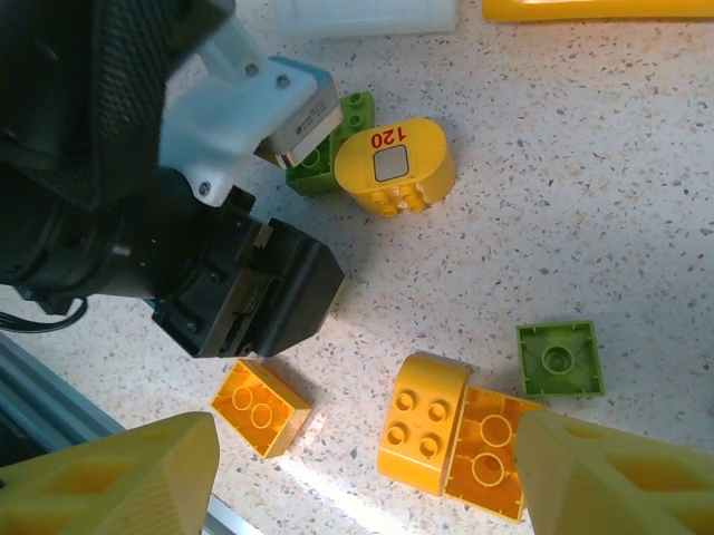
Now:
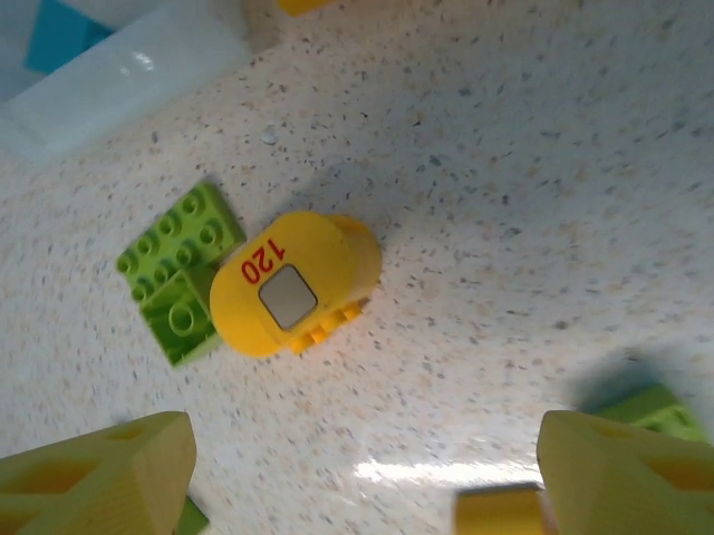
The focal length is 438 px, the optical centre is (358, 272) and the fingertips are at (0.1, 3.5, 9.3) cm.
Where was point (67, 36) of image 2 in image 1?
out of view
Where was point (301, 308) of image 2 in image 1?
[395, 172]
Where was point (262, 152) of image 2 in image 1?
[416, 94]
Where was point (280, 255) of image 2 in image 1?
[401, 138]
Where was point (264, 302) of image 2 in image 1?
[374, 161]
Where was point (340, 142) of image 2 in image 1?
[468, 108]
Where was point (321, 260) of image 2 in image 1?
[424, 150]
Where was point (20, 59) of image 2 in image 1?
out of view
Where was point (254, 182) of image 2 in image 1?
[400, 108]
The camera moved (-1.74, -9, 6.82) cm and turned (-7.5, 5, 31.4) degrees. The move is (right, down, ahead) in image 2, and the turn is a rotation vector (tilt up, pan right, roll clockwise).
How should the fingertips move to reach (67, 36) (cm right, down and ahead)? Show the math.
Same point in image 1: out of view, so can't triangulate
Depth ~ 17.9 cm
Right of the camera ~ -12.1 cm
Down from the camera ~ -9.8 cm
From the fingertips = (right, down, depth) - fingertips = (-12.1, -9.8, 17.9) - (0.1, 3.5, 9.3) = (-12.2, -13.3, 8.6) cm
Between the fingers? no
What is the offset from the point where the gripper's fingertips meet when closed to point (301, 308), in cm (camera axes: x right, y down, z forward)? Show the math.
Same point in image 1: (395, 172)
Lens distortion: small
Corrected for the turn = (395, 172) rotated by (7.5, -5, -31.4) degrees = (284, 118)
Disparity in y = 118 - 308 = -190 px
Pixels from centre = 118 - 272 = -154 px
Depth = (focal length * move down - pixels from centre * move ahead) / disparity = (438 * (-9) - (-154) * 6.82) / (-190) = (-3942 - (-1050.28)) / (-190) = -2891.72 / (-190) = 15.2 cm
Right of the camera = (x - centre x) * depth / focal length = (301 - 358) * 15.2 / 438 = -2.0 cm
Down from the camera = (y - centre y) * depth / focal length = (308 - 272) * 15.2 / 438 = 1.2 cm
From the fingertips = (right, down, depth) - fingertips = (-2.0, 1.2, 15.2) - (0.1, 3.5, 9.3) = (-2.1, -2.3, 5.9) cm
Between the fingers? no
